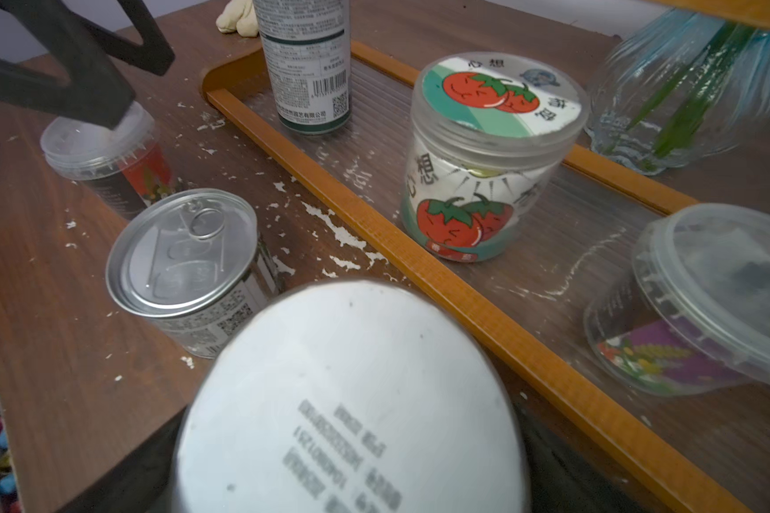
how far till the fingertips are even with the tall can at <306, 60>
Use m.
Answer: 0.20 m
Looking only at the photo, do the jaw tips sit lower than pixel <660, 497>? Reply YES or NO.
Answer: NO
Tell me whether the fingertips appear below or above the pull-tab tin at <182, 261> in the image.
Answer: Below
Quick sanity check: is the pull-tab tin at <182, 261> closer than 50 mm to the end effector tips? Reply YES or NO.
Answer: NO
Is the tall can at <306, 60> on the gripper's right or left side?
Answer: Left
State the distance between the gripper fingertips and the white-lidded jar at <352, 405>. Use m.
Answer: 0.03 m
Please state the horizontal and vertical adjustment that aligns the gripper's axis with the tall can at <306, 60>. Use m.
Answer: 0.04 m to the left and 0.11 m up
